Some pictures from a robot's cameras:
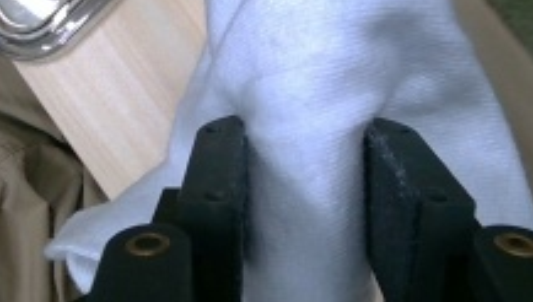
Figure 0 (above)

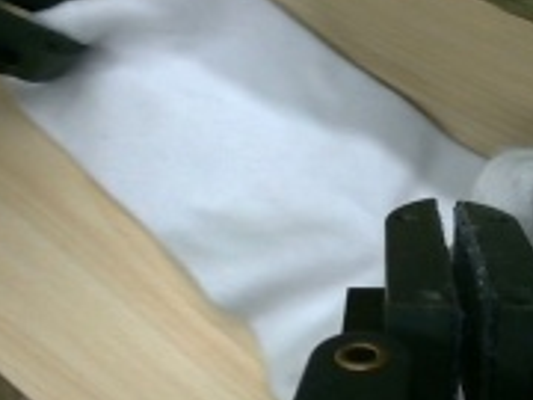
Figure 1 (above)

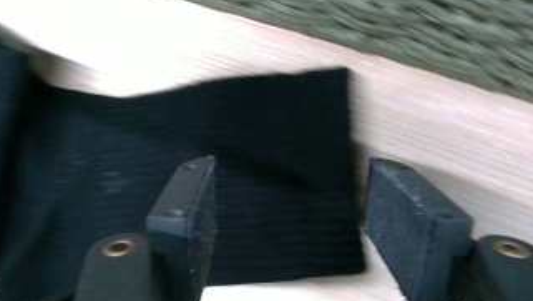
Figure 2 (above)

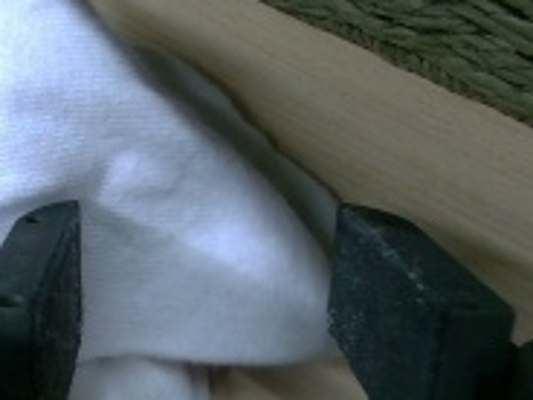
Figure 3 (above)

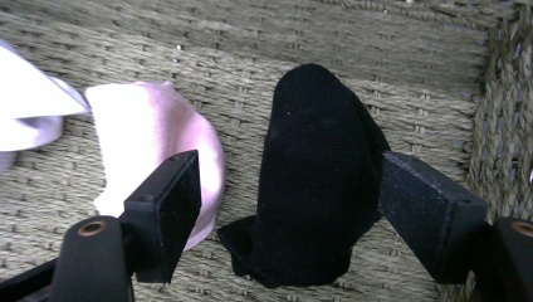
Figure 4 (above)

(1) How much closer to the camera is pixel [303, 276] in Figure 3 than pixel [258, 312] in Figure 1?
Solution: 8.5 centimeters
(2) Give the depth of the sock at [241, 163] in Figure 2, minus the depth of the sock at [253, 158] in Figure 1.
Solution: -8.2 centimeters
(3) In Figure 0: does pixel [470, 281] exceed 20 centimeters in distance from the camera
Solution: no
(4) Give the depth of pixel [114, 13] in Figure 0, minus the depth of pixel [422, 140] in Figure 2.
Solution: 10.5 centimeters
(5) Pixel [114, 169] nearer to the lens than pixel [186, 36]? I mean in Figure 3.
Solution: yes
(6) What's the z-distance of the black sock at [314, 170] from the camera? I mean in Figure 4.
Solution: 10.5 centimeters
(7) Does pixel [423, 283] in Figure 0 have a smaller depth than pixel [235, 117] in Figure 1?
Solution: yes
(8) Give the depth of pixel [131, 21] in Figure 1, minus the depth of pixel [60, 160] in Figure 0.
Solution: -7.5 centimeters
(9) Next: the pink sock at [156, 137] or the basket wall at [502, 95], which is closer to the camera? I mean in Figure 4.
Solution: the pink sock
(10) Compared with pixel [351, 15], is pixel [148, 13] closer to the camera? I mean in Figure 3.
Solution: no
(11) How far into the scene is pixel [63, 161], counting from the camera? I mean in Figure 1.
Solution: 23.5 centimeters
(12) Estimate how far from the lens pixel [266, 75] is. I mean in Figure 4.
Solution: 16.9 centimeters
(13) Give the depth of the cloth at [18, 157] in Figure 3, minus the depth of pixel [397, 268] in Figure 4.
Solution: -6.6 centimeters
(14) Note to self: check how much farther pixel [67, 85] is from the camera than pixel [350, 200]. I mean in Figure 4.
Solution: 5.8 centimeters
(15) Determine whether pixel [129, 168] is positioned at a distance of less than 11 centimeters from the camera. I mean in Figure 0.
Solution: no
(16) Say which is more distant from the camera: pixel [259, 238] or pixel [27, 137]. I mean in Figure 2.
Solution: pixel [27, 137]
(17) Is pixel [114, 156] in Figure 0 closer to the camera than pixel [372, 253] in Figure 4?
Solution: no
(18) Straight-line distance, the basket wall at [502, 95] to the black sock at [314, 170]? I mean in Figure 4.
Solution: 11.2 centimeters
